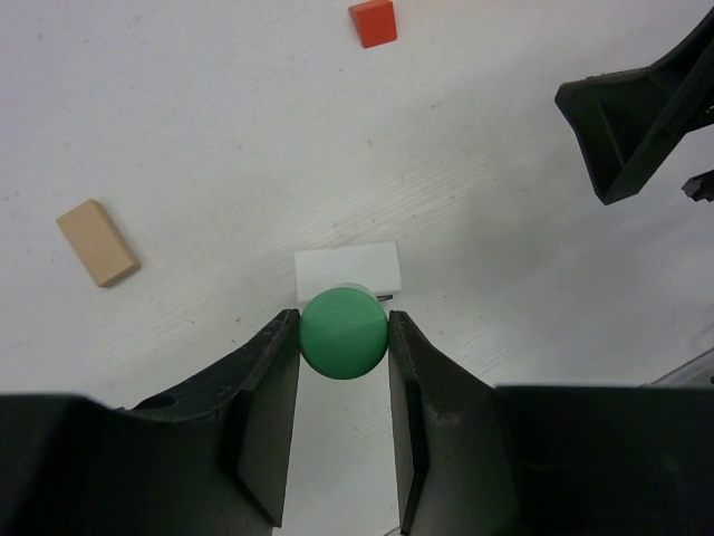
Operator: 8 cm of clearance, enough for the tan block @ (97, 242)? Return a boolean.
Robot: true
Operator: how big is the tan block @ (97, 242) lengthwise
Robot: From one end to the other, the tan block @ (97, 242) is roughly 6.1 cm.
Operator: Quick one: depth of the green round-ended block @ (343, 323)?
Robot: The depth at the green round-ended block @ (343, 323) is 13.3 cm.
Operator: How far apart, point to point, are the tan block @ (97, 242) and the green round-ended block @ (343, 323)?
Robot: Taking depth into account, the tan block @ (97, 242) and the green round-ended block @ (343, 323) are 25.8 cm apart.
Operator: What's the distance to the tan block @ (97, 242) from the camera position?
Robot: In this image, the depth of the tan block @ (97, 242) is roughly 30.9 cm.
